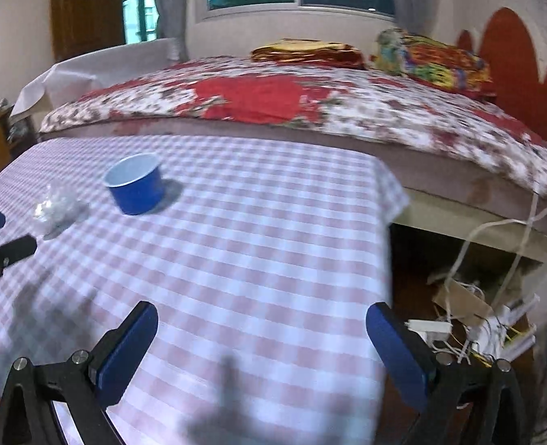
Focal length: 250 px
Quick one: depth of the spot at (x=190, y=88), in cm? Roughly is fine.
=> 50 centimetres
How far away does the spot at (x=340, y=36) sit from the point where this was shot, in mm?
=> 1475 millimetres
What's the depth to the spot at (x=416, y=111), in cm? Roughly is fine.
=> 38 centimetres
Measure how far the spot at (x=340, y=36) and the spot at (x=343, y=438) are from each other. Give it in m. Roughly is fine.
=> 2.14 metres
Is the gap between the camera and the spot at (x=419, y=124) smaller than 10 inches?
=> No
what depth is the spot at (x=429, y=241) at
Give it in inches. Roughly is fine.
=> 33 inches
